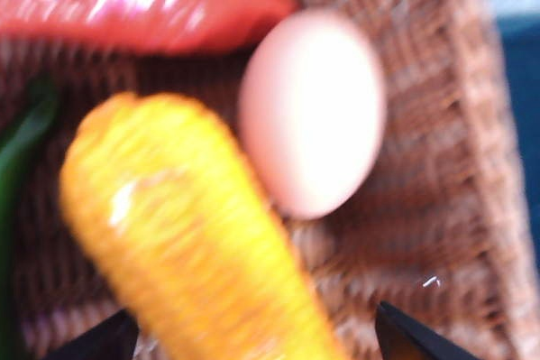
Cropping steadily from the right border, which object starts losing pixels first: the pinkish egg located at 313,114 or the red-orange carrot?
1: the red-orange carrot
2: the pinkish egg
Answer:
2
If the image is rotated 180 degrees, which side of the pinkish egg located at 313,114 does the corn end up on: right or left?
1: left
2: right
Answer:
2
